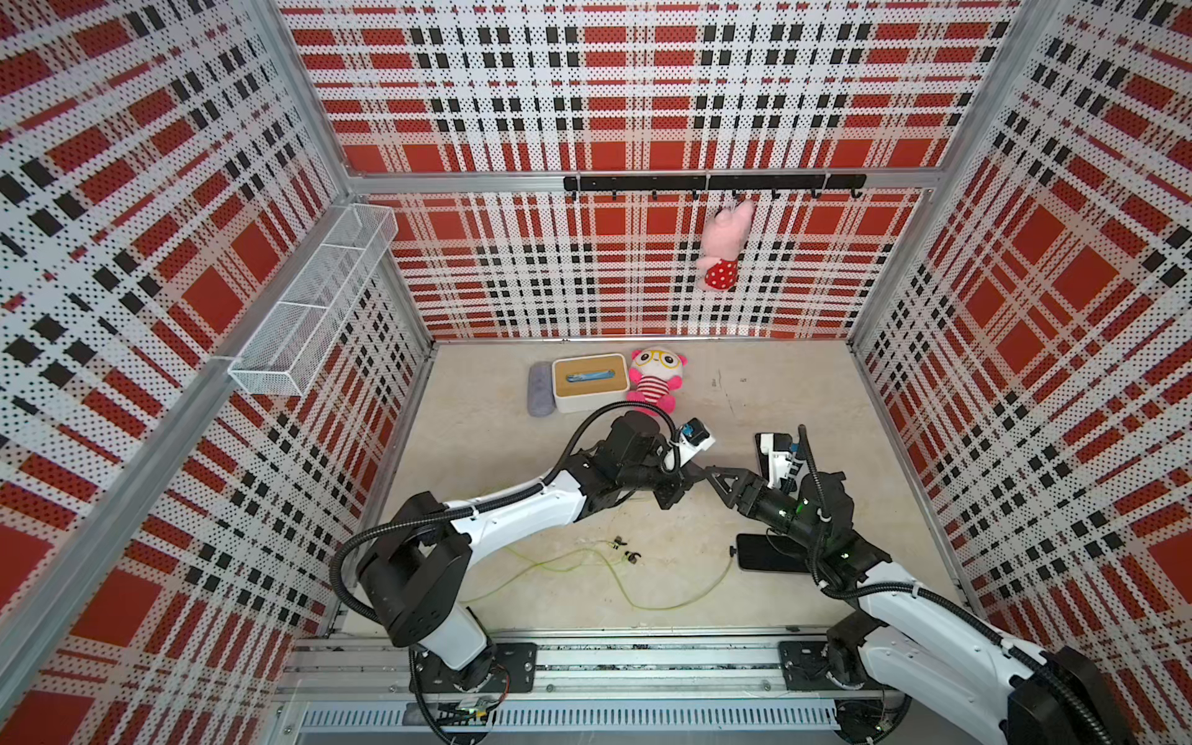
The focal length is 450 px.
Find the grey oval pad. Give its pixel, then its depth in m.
(541, 402), 1.073 m
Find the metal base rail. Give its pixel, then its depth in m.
(641, 683), 0.744 m
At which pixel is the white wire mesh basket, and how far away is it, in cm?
(282, 356), 69.6 cm
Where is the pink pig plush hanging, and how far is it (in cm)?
(718, 269), 99.4 cm
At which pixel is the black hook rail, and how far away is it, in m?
(736, 184), 0.890 m
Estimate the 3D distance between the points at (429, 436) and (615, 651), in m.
0.62
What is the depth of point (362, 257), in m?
0.79
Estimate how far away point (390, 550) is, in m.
0.46
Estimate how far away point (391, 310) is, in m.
1.11
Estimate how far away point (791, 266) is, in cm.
111.6
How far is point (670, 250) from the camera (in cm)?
107.6
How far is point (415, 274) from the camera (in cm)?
109.9
